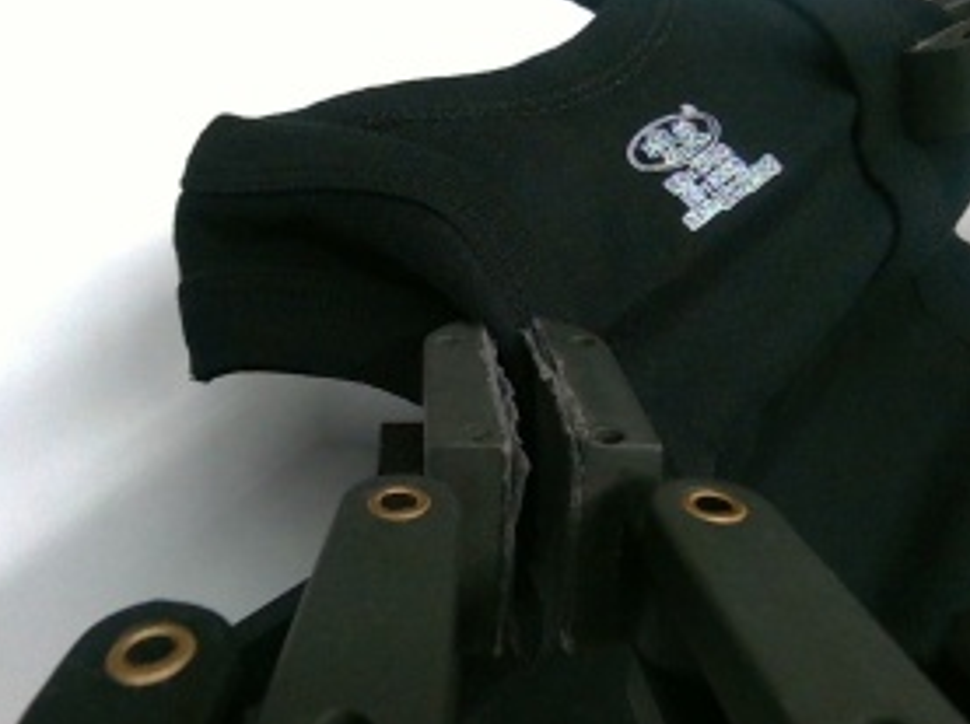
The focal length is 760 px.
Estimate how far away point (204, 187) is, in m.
0.115
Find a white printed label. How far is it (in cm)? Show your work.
Location: (702, 162)
Endpoints: (664, 117), (738, 201)
Apparent size = sqrt((738 - 664)**2 + (201 - 117)**2) = 112 px
Actual size ~ 2.2 cm
Depth = focal length * actual size / apparent size = 760 * 2.2 / 112 = 14.9 cm
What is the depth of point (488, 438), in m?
0.079
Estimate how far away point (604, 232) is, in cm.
12.8
